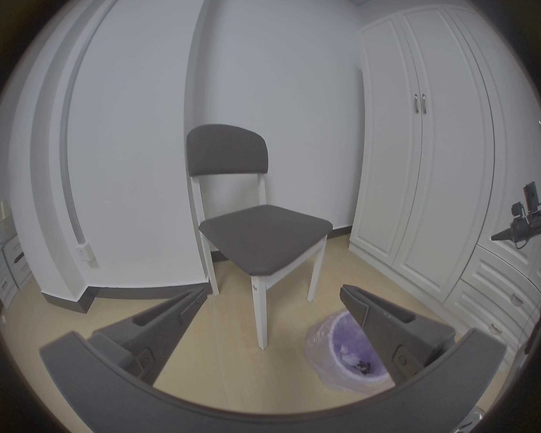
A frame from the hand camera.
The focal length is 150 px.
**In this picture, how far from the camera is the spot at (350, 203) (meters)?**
about 1.234 metres

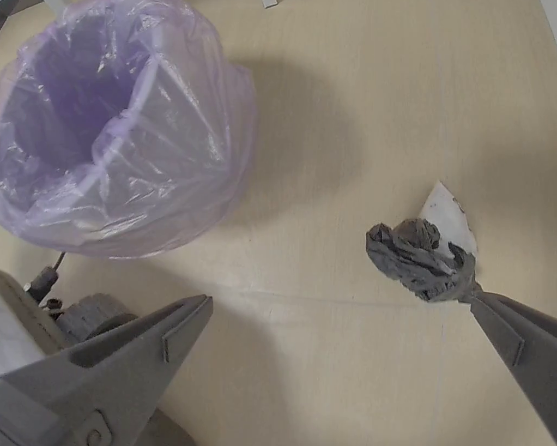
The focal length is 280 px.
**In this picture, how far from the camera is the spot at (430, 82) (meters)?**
about 0.357 metres

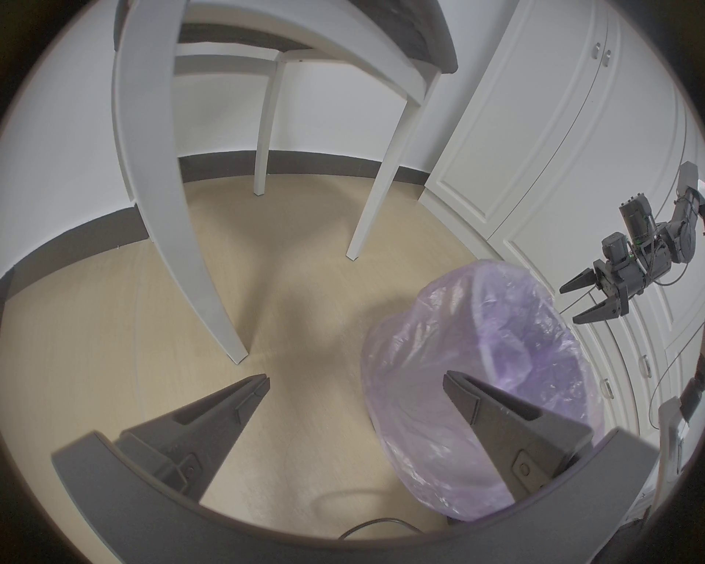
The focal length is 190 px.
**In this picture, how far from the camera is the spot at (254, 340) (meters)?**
about 0.280 metres

